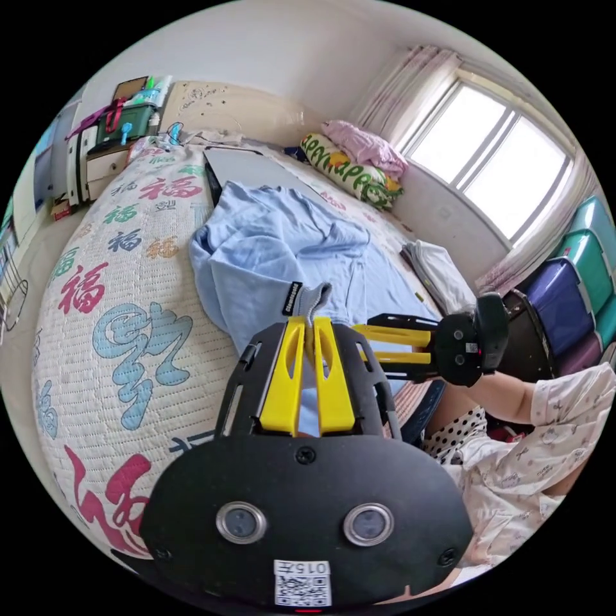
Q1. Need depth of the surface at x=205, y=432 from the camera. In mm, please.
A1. Around 269 mm.

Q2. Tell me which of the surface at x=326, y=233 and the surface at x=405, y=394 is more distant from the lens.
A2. The surface at x=326, y=233, it's more distant.

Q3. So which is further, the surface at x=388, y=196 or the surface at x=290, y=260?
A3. The surface at x=388, y=196 is further away.

